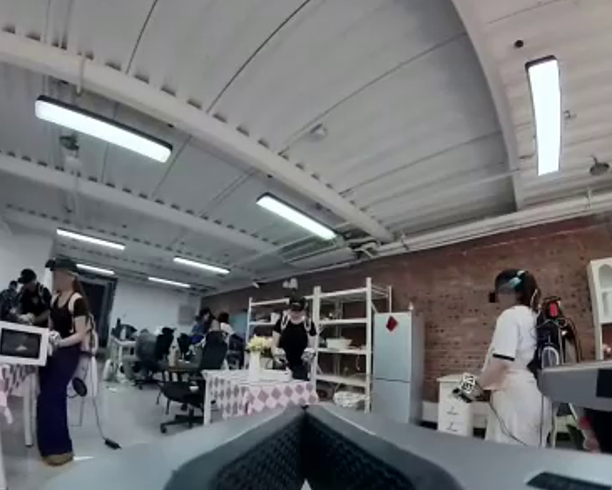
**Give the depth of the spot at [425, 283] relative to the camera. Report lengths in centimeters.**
338.0

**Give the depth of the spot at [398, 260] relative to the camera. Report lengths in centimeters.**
379.6

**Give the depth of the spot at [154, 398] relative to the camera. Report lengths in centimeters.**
302.6

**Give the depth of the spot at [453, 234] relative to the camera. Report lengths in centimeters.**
303.5

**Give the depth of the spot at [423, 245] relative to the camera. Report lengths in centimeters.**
339.2

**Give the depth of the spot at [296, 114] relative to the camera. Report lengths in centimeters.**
206.3

